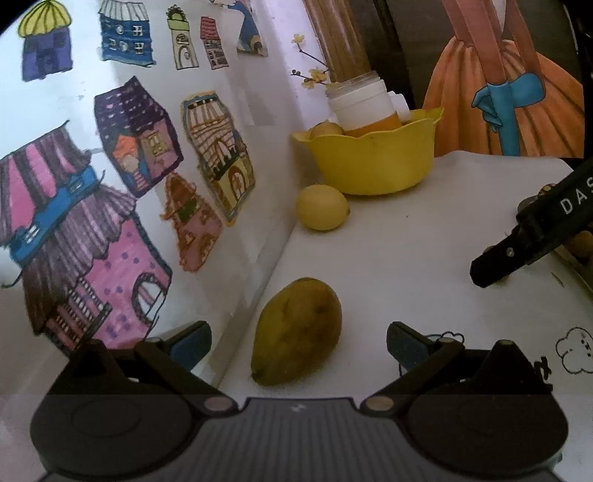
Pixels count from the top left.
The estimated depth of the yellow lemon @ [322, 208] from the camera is 29.9 cm.
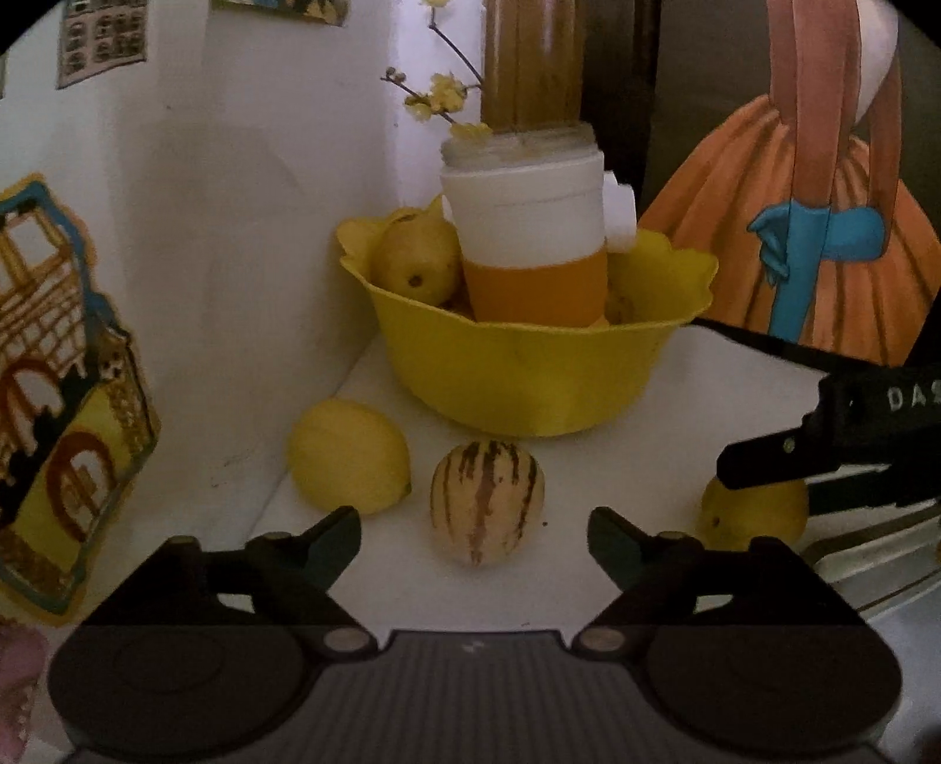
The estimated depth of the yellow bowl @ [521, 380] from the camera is 19.5 cm.
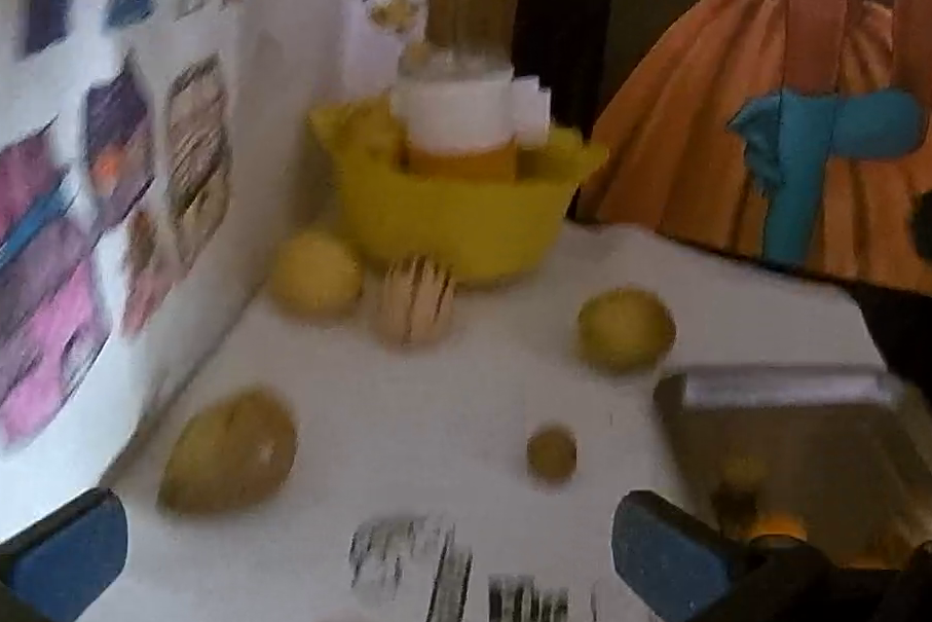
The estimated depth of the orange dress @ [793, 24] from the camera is 72.2 cm.
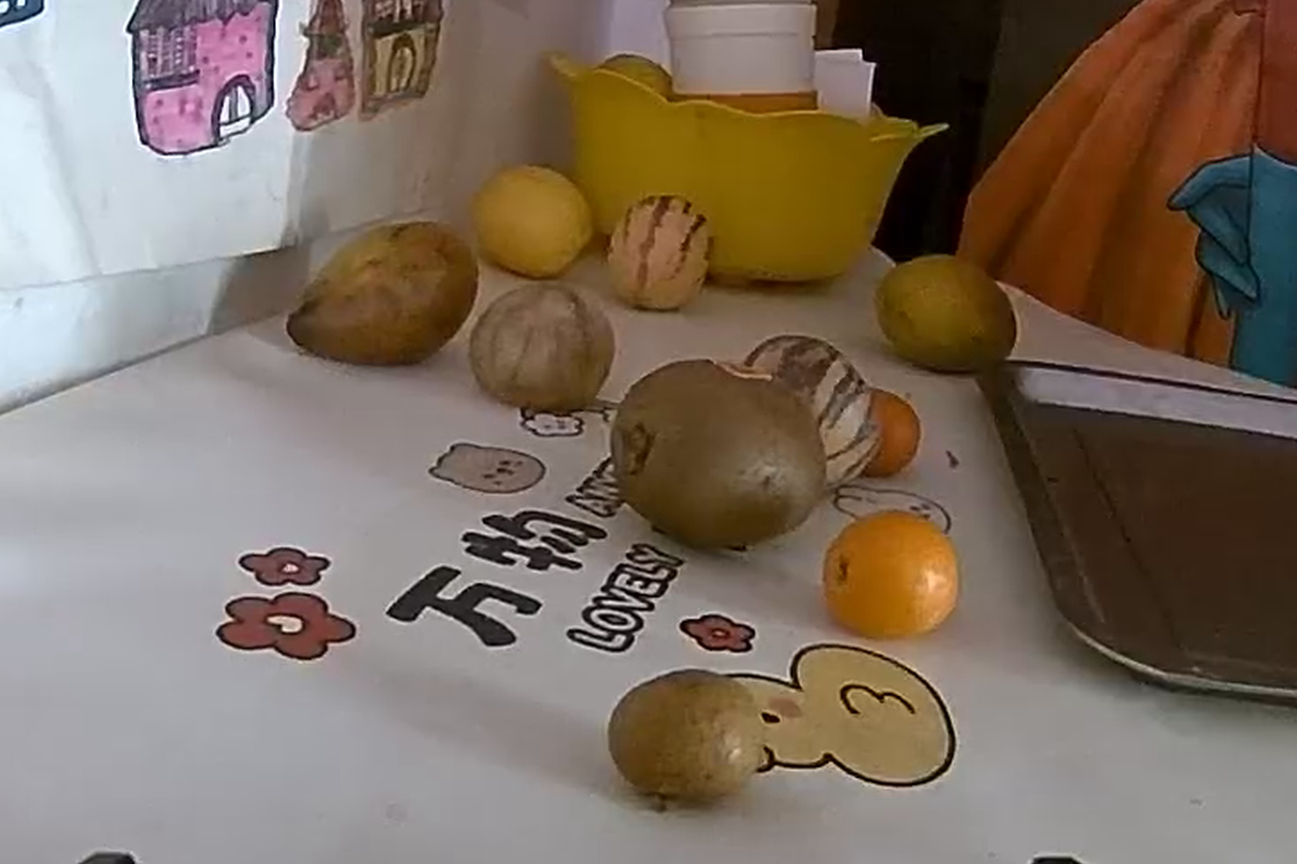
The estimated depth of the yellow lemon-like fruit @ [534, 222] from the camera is 63.5 cm.
